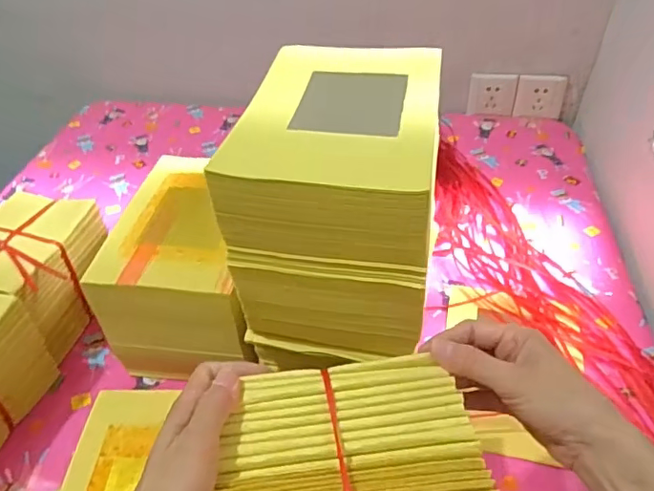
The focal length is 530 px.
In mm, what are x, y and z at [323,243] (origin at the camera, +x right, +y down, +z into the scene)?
(-3, -2, 409)

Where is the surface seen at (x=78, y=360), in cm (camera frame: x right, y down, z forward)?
(-29.7, 13.8, 63.9)

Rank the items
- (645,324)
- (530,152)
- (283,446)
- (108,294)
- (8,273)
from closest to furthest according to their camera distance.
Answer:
(283,446), (108,294), (8,273), (645,324), (530,152)

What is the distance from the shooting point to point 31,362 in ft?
1.900

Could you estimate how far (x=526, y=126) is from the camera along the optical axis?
0.996 m

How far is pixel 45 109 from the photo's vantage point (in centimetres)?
157.4

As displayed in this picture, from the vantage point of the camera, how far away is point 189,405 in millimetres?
333

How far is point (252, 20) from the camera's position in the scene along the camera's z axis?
135.1 cm

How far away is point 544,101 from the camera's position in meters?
1.009

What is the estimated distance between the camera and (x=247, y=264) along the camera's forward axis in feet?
1.426

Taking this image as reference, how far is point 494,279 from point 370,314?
0.323 meters

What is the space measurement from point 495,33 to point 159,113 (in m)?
0.659

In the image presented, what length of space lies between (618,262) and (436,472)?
55.7 cm

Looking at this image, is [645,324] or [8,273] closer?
[8,273]

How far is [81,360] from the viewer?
0.639 m

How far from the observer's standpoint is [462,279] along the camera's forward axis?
0.717 meters

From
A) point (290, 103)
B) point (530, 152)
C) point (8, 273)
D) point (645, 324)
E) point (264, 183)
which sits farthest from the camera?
point (530, 152)

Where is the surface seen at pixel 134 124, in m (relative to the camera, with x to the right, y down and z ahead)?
(-0.373, -0.234, 1.033)

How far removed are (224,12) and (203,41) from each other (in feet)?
0.287

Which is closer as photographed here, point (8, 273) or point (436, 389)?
point (436, 389)

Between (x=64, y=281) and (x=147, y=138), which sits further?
(x=147, y=138)

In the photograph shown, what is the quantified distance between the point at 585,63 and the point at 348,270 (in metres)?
0.780
